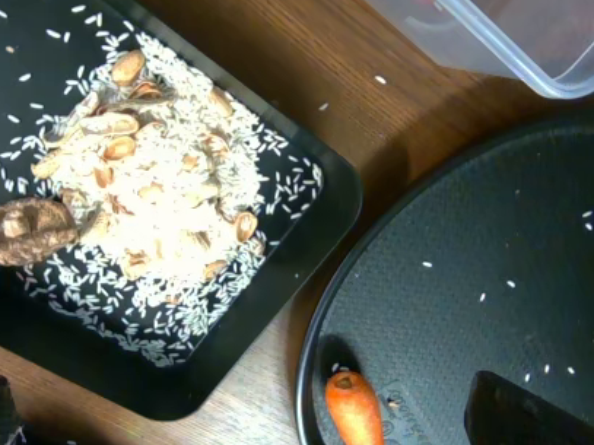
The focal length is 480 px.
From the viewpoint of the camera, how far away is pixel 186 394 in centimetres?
28.6

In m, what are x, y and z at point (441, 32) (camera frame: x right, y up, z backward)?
(0.071, 0.095, -0.248)

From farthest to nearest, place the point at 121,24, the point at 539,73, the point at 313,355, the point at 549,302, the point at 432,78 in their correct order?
1. the point at 549,302
2. the point at 313,355
3. the point at 432,78
4. the point at 121,24
5. the point at 539,73

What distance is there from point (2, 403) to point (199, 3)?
0.714 feet

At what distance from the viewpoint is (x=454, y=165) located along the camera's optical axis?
29.6 cm

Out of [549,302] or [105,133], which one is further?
[549,302]

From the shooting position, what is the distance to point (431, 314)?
336mm

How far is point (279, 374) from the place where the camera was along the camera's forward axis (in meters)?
0.328

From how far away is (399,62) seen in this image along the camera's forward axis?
0.910ft

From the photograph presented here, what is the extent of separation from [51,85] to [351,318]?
9.06 inches

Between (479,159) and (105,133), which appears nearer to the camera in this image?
(105,133)

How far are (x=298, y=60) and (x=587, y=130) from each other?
0.187 meters

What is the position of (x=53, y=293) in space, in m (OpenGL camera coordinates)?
(-0.147, -0.043, -0.270)

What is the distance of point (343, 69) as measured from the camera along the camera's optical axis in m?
0.271

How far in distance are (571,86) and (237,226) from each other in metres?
0.173

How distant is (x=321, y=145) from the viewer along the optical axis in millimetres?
257

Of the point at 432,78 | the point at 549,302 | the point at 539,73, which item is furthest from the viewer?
the point at 549,302

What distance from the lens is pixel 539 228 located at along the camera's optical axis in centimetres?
33.1

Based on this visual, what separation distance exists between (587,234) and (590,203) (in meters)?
0.022

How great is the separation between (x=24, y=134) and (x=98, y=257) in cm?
7.9

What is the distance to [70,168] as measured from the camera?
0.244 m

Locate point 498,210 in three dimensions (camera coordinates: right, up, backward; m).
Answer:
(0.128, 0.007, -0.320)

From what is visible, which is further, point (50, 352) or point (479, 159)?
point (479, 159)
